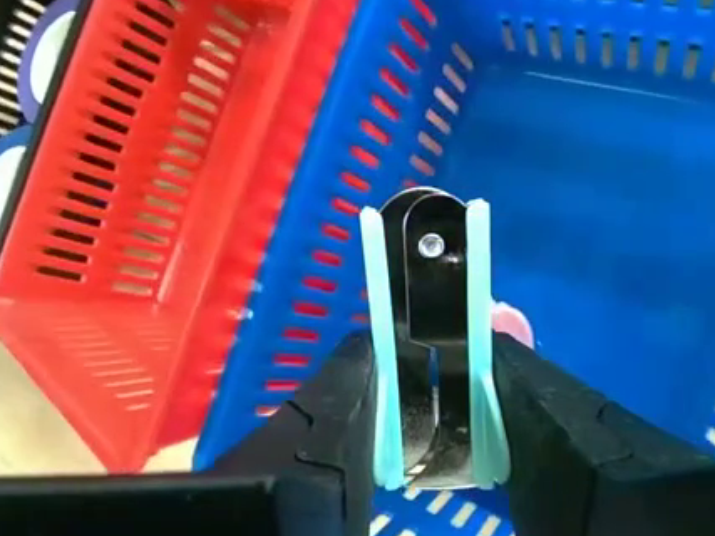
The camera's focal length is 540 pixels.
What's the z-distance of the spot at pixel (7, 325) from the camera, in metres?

0.18

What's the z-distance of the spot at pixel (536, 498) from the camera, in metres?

0.07

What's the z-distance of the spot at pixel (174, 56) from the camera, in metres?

0.21

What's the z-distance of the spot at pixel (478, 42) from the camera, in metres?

0.16

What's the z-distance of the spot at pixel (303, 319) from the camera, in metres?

0.15

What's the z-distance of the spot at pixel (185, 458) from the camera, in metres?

0.21

